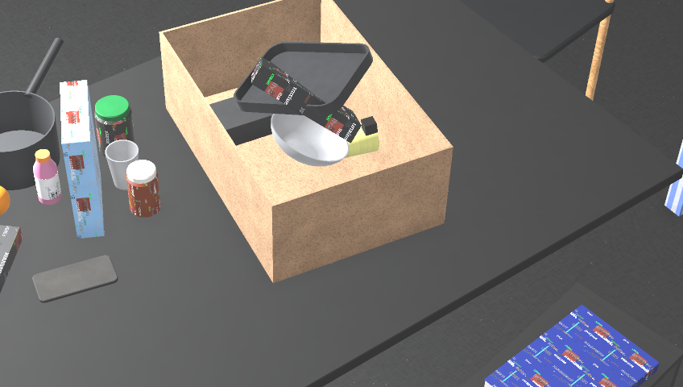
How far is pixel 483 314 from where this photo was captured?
12.239 feet

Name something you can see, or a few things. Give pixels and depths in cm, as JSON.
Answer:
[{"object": "tray", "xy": [313, 72], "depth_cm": 278.4}, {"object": "phone", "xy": [74, 278], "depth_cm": 262.5}]

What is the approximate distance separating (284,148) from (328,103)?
0.16 metres

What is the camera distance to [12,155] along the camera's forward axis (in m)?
2.74

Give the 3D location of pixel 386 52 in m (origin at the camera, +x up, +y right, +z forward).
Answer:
(0.346, 0.109, 3.190)

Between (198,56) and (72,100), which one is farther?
(198,56)

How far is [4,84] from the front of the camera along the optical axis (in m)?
4.40

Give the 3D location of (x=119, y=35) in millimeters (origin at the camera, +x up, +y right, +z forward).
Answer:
(561, -786, 4613)

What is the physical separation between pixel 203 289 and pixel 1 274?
402mm

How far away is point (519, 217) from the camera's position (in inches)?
109.98

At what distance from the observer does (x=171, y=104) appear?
9.702 feet

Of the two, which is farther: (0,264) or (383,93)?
(383,93)

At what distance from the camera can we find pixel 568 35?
3923 mm

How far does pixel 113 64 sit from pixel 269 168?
5.821 ft

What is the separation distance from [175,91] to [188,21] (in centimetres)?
184.4

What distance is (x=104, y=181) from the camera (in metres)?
2.84

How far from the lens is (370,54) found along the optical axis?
8.994 feet

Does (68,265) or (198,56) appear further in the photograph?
(198,56)
